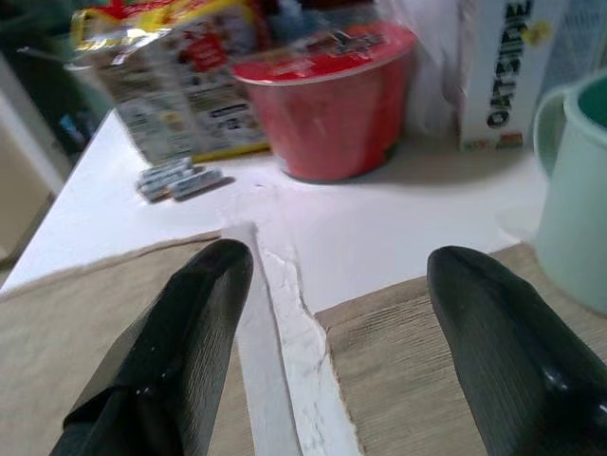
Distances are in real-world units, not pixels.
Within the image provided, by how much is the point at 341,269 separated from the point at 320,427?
85mm

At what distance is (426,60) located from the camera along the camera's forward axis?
238mm

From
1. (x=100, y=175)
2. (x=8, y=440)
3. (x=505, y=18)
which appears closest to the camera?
(x=8, y=440)

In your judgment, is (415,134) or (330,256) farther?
(415,134)

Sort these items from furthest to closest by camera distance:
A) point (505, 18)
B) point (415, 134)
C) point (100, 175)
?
point (100, 175) > point (415, 134) > point (505, 18)

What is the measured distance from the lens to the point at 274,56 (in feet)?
0.897

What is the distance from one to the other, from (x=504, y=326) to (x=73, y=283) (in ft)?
0.844

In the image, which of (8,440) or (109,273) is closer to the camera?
(8,440)

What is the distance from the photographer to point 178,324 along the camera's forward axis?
0.065 m

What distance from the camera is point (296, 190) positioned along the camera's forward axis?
283mm

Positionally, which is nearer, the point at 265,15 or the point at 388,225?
the point at 388,225

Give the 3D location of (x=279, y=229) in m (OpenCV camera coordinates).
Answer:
(-0.018, 0.001, 0.250)

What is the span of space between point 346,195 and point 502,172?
0.102m

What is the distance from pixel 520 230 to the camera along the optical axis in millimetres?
207

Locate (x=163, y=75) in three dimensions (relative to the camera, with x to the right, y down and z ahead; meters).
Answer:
(-0.111, -0.118, 0.295)

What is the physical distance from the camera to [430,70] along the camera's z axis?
24.2 cm

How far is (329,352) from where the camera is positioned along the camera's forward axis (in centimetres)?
17.2

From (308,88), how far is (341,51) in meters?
0.042

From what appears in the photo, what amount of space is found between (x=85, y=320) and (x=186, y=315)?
18.8cm

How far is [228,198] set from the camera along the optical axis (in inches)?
11.50

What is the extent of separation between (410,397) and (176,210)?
0.214m

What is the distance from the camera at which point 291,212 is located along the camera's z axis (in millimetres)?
263

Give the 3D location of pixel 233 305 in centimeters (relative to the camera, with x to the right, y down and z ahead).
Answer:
(-1.8, 1.9, 9.2)
